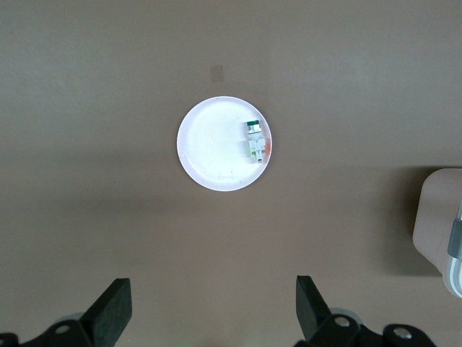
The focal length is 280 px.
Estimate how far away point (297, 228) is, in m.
0.606
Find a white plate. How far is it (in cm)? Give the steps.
Location: (212, 144)
Edge pixels: (224, 96), (224, 191)
Apparent size = 191 - 96 = 95 px
True size ≈ 18.6 cm
Depth = focal length * true size / apparent size = 280 * 18.6 / 95 = 54.8 cm
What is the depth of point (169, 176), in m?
0.574
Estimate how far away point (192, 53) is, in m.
0.523
